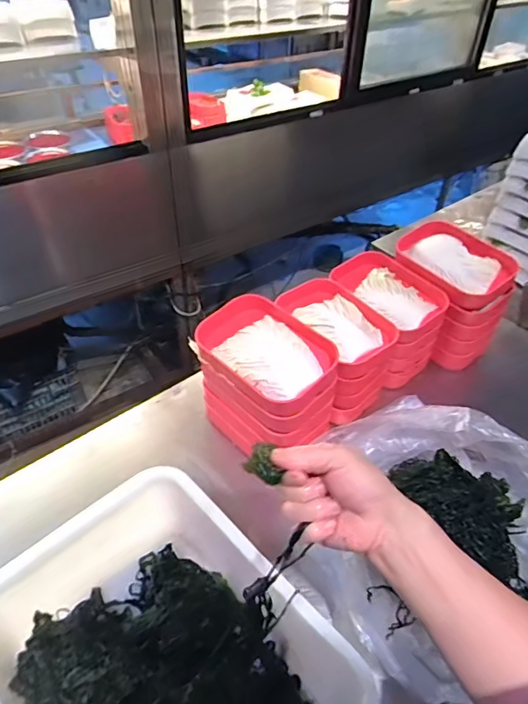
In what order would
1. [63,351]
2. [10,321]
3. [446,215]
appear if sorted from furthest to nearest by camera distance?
[63,351], [10,321], [446,215]

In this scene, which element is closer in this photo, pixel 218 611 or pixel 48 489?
pixel 218 611

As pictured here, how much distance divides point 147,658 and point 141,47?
111.6 cm

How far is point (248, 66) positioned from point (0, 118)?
1065 mm

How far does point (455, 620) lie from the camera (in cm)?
36.2

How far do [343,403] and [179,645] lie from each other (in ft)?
1.30

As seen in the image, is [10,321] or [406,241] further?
[10,321]

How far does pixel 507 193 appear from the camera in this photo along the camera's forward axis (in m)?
0.98

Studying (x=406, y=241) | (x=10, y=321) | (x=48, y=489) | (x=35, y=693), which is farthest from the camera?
(x=10, y=321)

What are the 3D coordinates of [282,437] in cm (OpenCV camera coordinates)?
(2.4, 11.1, 62.6)

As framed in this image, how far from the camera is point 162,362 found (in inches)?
68.79

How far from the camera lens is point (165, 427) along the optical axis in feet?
2.46

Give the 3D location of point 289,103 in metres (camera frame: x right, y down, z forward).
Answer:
(0.085, -0.826, 1.593)

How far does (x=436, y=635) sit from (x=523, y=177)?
34.06 inches

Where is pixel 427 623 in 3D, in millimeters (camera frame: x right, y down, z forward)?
(127, 210, 372)

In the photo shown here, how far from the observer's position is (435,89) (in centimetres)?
150.6

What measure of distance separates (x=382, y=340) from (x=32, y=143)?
4.109 feet

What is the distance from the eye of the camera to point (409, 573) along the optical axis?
371 millimetres

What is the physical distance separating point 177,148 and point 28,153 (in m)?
0.49

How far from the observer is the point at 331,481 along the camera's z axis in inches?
15.29

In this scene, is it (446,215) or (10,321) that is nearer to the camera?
(446,215)

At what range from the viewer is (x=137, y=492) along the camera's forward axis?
564mm

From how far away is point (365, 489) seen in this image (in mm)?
379
